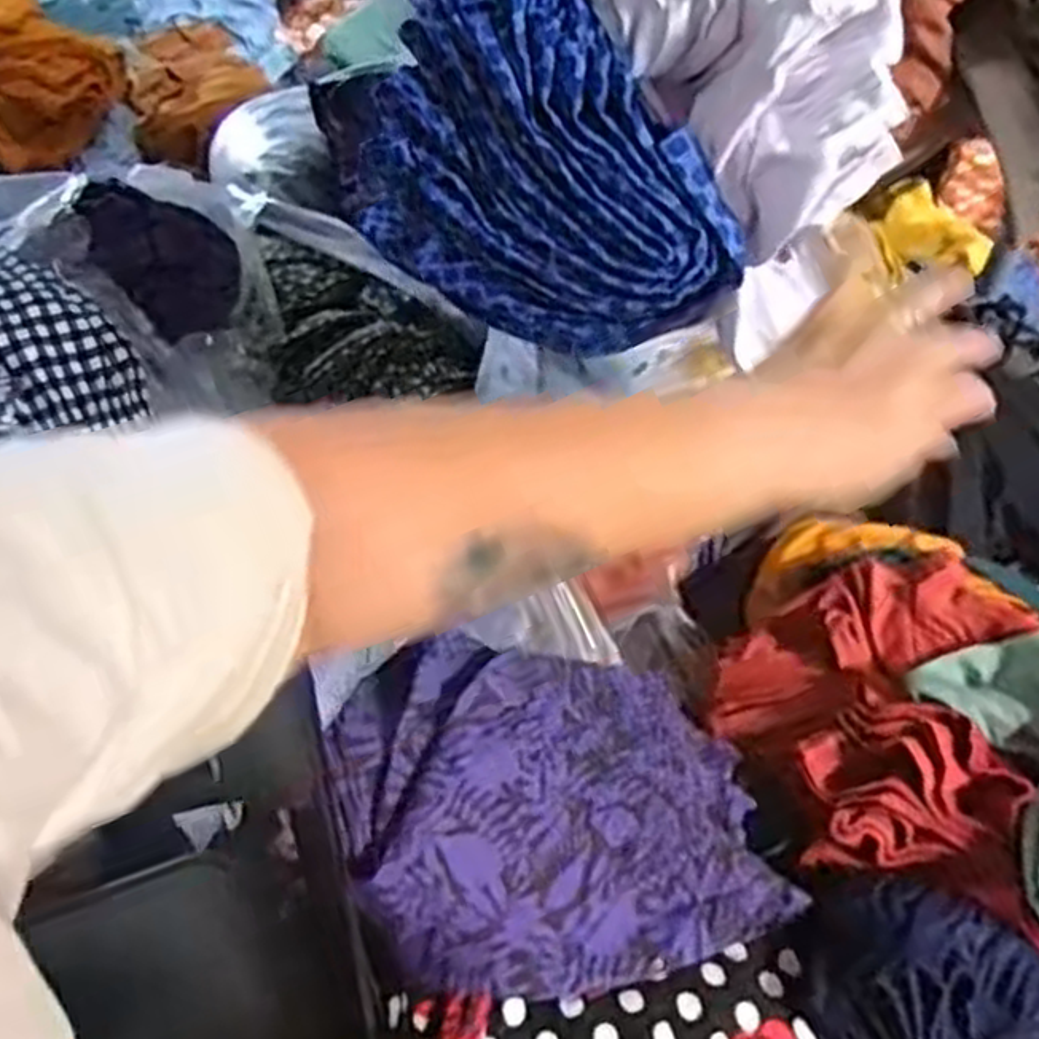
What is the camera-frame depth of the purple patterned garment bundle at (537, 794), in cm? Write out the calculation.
Edge pixels: (354, 899), (806, 899)
Physical size parallel to the image plane ≈ 34.5 cm
Size in the image = 806 − 354 = 452 px
Focal length ≈ 1050 px
Depth = focal length × physical size / size in the image = 1050 × 34.5 / 452 = 80.1 cm
